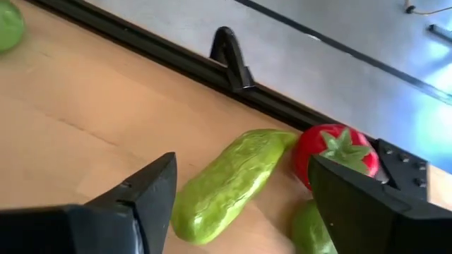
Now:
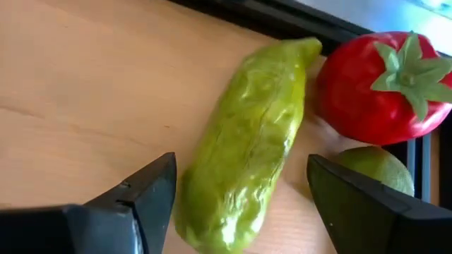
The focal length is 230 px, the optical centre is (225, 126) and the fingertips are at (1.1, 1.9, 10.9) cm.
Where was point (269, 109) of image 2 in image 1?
[248, 161]
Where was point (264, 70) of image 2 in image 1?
[253, 140]
